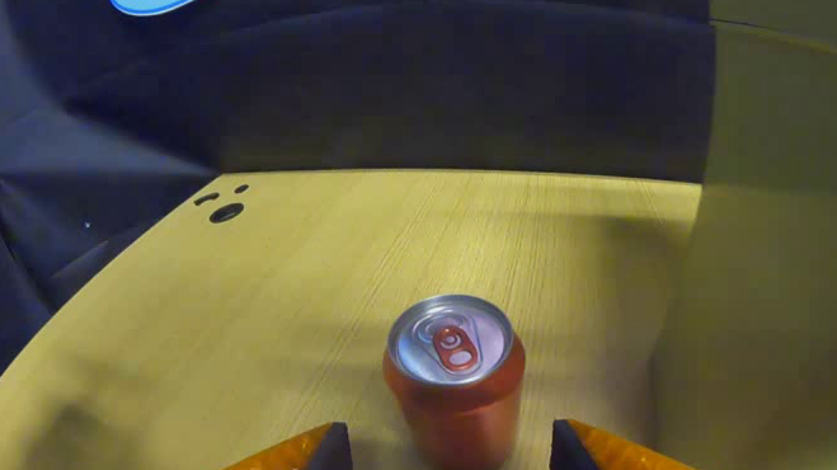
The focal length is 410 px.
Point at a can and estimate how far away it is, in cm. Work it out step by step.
Location: (457, 360)
Edges: (384, 374), (520, 393)
Span in pixels = √((520 - 384)² + (393 - 374)²) = 137 px
Physical span ≈ 5.5 cm
Depth = focal length · physical span / span in pixels = 410 · 5.5 / 137 = 16.5 cm
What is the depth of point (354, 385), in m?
0.271
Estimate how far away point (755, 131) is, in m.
0.108
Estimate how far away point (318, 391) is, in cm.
26.9
